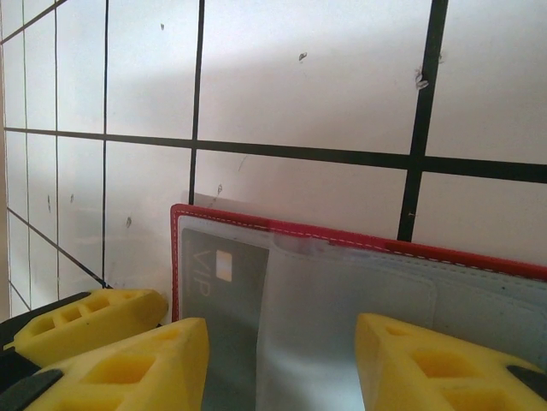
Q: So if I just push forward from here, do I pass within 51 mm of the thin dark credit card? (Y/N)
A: Y
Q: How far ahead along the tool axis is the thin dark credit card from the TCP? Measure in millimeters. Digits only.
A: 42
